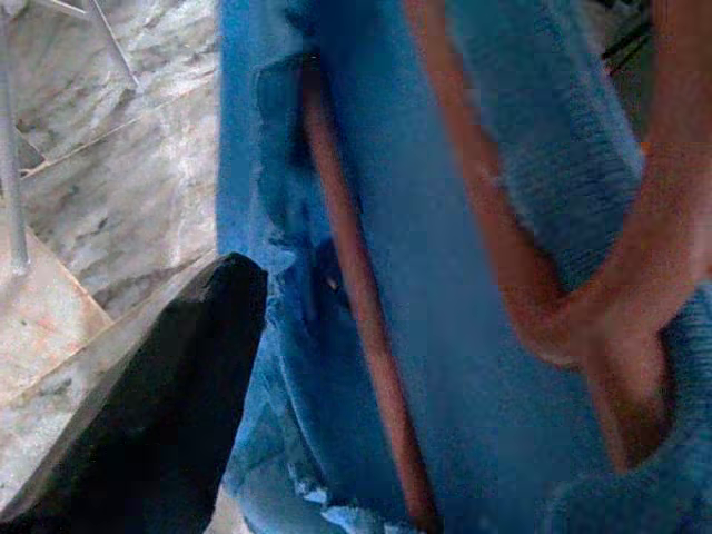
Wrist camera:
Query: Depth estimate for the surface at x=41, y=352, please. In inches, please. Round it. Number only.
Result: 29
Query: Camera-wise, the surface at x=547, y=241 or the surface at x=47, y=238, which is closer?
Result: surface at x=547, y=241
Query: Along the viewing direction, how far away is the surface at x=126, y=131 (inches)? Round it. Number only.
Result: 36
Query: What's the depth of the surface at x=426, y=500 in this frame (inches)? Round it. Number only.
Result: 4
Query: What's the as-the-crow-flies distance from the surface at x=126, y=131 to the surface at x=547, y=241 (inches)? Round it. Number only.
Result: 40
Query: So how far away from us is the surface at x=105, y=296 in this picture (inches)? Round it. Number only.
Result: 31
